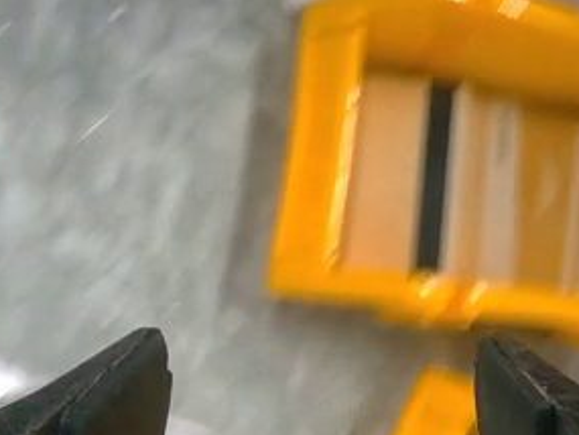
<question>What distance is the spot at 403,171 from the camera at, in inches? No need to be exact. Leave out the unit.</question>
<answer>13</answer>
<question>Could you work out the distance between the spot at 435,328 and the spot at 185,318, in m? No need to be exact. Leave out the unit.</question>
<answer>0.11</answer>
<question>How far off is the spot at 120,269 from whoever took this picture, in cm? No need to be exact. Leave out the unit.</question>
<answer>32</answer>
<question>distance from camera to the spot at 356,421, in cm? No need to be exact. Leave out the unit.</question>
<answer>34</answer>
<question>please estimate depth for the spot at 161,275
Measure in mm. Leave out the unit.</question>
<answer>326</answer>
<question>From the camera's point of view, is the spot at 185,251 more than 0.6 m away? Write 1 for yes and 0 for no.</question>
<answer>0</answer>
